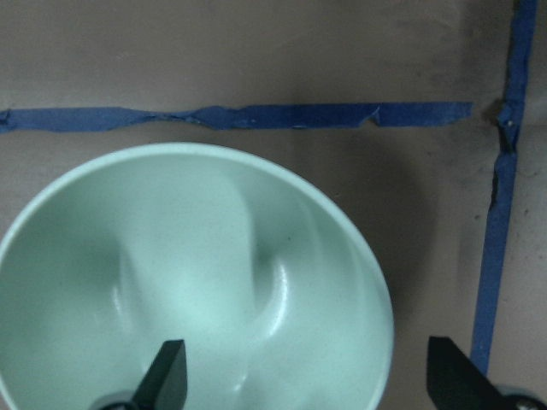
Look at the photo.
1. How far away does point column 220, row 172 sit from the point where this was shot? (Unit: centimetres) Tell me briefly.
Point column 220, row 172 sits 15.9 centimetres from the camera.
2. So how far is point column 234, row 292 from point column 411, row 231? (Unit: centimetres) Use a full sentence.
In the real scene, point column 234, row 292 and point column 411, row 231 are separated by 8.4 centimetres, point to point.
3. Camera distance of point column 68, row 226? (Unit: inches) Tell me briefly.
The depth of point column 68, row 226 is 5.6 inches.
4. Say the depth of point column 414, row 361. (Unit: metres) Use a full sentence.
Measured from the camera, point column 414, row 361 is 0.194 metres away.
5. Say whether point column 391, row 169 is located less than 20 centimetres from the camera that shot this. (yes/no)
yes
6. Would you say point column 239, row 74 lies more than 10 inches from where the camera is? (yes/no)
no
